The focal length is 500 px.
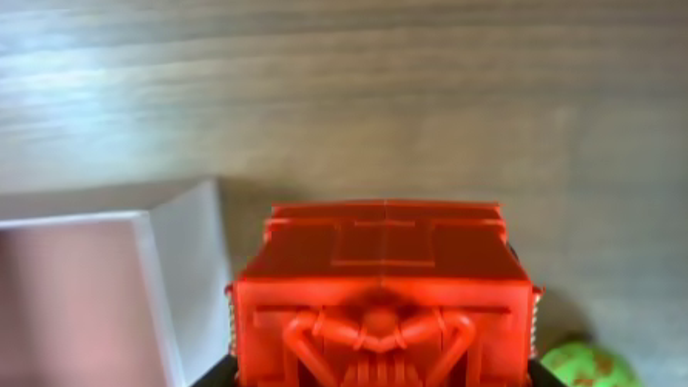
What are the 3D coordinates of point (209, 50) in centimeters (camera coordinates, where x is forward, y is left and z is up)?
(30.5, 7.9, 8.6)

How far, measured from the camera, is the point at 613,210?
301mm

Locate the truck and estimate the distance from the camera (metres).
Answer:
[384, 327], 0.071 metres

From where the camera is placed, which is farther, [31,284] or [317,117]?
[31,284]

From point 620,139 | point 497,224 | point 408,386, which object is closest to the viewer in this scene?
point 408,386

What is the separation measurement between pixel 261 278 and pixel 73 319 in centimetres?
33.1

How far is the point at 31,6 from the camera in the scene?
31.1cm

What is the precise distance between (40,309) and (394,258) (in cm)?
34.9

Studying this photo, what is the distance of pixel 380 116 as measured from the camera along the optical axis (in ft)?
0.99

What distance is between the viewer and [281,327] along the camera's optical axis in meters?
0.07

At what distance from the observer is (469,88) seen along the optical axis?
29.5 cm

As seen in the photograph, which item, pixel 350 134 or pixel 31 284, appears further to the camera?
pixel 31 284

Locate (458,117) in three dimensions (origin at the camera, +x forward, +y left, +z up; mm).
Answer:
(299, -70, 46)

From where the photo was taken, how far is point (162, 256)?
0.25 metres

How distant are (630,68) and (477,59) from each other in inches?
3.63

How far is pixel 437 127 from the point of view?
301mm

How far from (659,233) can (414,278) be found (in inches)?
11.74

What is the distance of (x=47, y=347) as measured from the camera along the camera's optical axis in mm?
357
